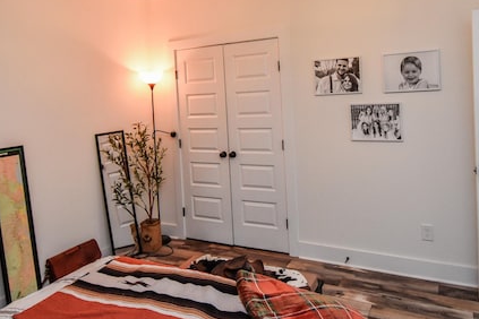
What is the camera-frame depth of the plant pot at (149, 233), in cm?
365.4
